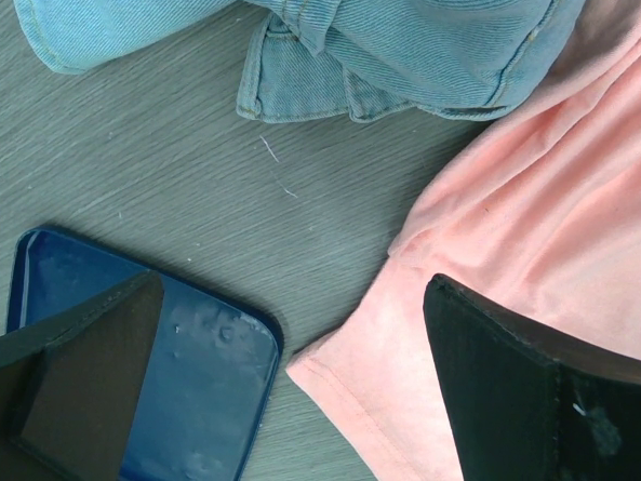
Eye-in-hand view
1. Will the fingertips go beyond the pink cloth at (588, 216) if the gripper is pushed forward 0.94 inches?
no
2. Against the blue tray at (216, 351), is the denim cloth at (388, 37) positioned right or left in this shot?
right
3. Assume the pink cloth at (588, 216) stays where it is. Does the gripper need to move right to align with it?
yes
